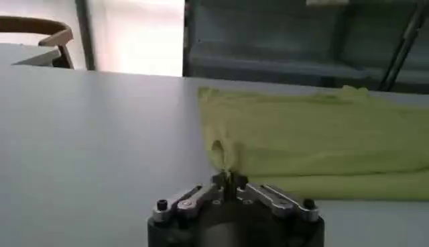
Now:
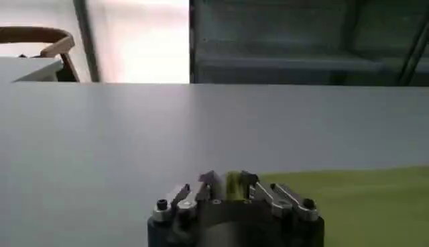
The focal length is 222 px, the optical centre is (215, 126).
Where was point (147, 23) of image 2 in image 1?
[145, 22]
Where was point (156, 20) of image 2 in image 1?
[154, 19]
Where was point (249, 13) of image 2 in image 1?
[243, 18]
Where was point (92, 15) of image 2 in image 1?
[91, 10]
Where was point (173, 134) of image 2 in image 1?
[152, 114]
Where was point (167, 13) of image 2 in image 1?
[165, 13]
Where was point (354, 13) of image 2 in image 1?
[343, 24]
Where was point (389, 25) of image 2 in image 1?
[373, 38]
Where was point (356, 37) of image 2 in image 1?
[344, 47]
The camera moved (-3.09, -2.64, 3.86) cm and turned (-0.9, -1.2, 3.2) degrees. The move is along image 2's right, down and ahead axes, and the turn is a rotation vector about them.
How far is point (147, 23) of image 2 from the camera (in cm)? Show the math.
Same point in image 1: (145, 22)
Lens distortion: small
Without the rotation = (145, 22) rotated by (0.9, 1.2, -3.2) degrees = (144, 22)
Disparity in x = 144 - 147 = -3 px, too small to triangulate
Depth ≈ 139.3 cm
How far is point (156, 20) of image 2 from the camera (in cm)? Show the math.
Same point in image 1: (154, 19)
Lens distortion: small
Without the rotation = (154, 19) rotated by (0.9, 1.2, -3.2) degrees = (153, 19)
Disparity in x = 153 - 156 = -3 px, too small to triangulate
Depth ≈ 138.5 cm
